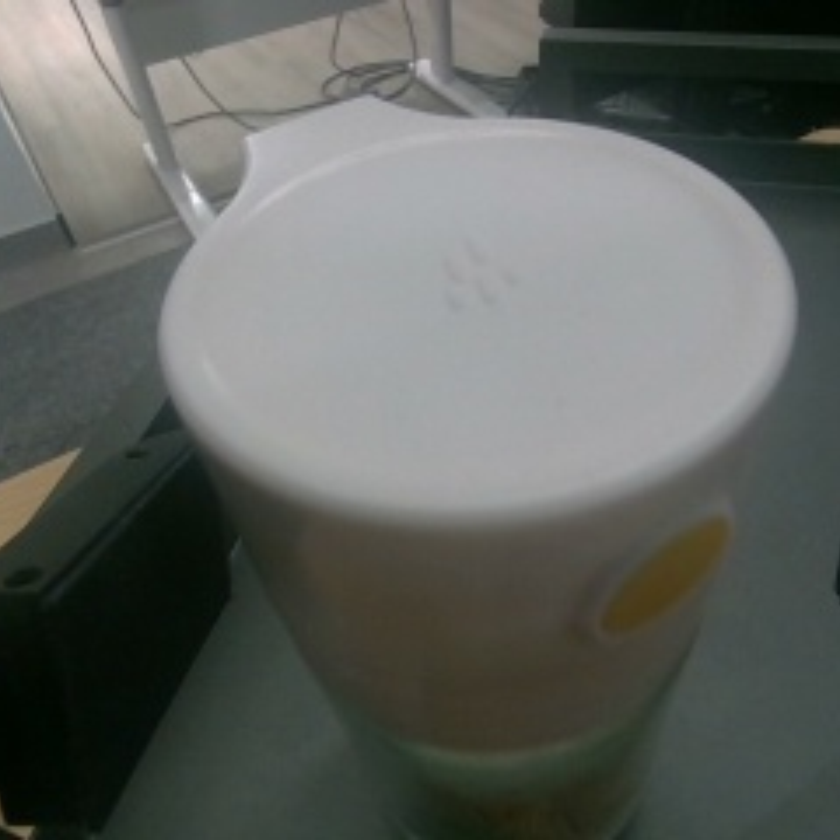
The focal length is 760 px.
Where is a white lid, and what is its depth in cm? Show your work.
Location: (477, 327)
Edge pixels: (173, 287), (785, 353)
Apparent span = √((785 - 173)² + (353 - 287)²) = 616 px
Actual span ≈ 6.7 cm
Depth = focal length × actual span / apparent span = 760 × 6.7 / 616 = 8.3 cm
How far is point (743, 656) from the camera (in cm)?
18.5
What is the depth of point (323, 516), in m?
0.07
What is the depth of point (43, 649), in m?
0.06
